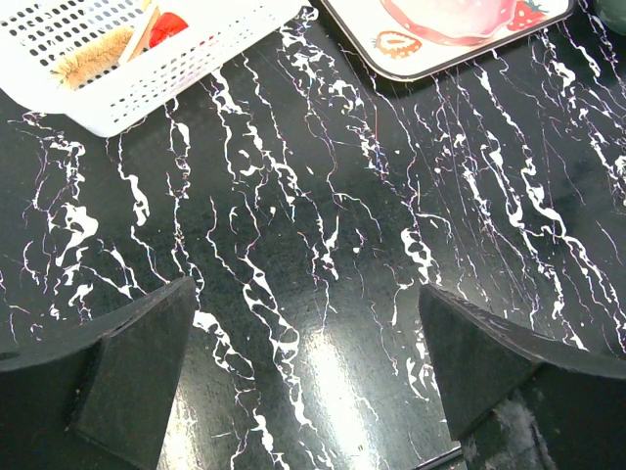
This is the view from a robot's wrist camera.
What is the depth value of pixel column 483, row 151 in metres?
Answer: approximately 0.44 meters
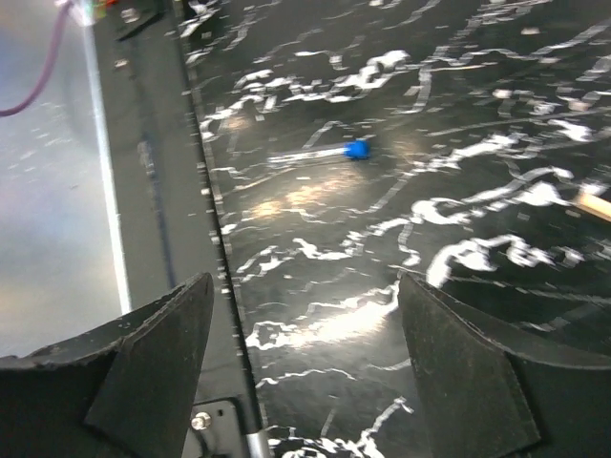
What is the depth value of pixel column 532, row 337 in metres?
Answer: approximately 0.08 meters
